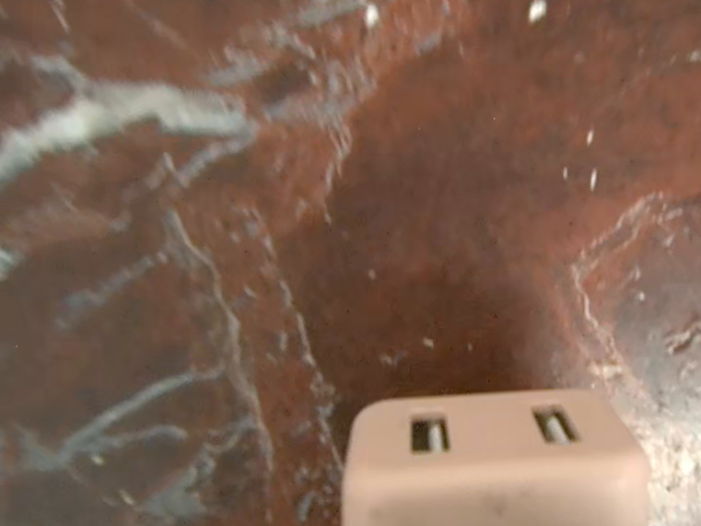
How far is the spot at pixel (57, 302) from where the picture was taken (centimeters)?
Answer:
12.6 cm
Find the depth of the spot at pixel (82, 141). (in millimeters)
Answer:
123 mm
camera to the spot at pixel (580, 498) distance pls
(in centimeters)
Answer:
7.5 cm
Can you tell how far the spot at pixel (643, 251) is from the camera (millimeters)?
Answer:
112 mm
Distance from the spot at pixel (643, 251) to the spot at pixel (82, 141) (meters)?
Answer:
0.104 m
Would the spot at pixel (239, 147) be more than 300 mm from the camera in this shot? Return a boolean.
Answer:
false
